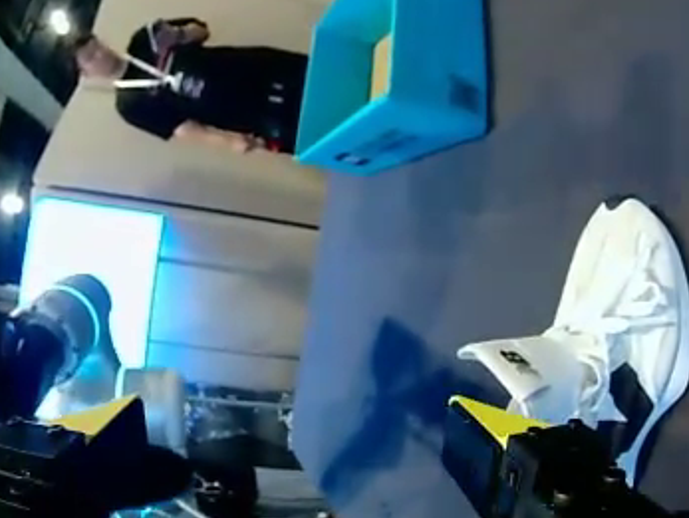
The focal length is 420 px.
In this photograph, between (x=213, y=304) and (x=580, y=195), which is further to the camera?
(x=213, y=304)

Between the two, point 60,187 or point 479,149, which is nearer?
point 479,149

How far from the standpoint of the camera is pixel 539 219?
1.279 feet

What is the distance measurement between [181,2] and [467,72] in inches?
87.64

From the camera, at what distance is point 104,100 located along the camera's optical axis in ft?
5.836

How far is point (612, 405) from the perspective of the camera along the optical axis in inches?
8.44

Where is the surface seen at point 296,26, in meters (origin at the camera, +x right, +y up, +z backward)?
(-0.253, 1.382, -2.206)

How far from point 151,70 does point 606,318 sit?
1914 millimetres

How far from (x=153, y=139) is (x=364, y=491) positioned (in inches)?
72.04

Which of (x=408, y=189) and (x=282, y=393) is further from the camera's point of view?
(x=282, y=393)

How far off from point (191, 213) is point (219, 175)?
0.232m

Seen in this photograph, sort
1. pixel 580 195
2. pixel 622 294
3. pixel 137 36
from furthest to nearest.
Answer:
pixel 137 36, pixel 580 195, pixel 622 294

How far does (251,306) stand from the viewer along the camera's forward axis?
2010 mm

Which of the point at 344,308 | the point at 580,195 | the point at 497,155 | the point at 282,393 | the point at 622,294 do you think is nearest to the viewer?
the point at 622,294

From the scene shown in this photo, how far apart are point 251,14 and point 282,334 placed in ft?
6.002

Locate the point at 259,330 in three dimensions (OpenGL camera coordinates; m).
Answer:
(-0.423, -0.360, -2.043)

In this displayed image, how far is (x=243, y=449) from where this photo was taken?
7.090ft

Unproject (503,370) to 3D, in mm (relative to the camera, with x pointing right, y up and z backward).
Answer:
(80, -55, -193)

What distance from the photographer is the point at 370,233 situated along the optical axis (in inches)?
29.74

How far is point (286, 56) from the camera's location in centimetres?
182.7

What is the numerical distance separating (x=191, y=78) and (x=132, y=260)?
0.868 meters

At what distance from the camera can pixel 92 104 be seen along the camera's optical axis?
5.752 ft

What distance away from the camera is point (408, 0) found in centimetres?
43.0
